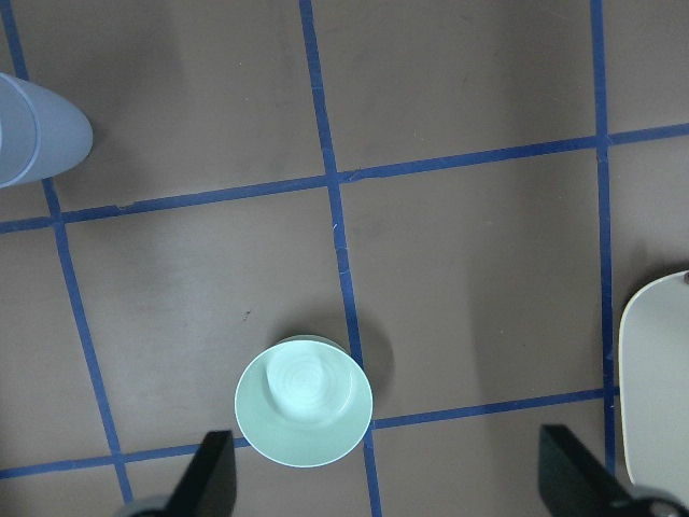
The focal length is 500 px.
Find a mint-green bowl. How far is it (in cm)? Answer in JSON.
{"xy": [303, 397], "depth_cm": 47.5}
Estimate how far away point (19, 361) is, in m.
0.465
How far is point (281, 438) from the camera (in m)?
0.462
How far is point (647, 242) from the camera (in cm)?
45.1
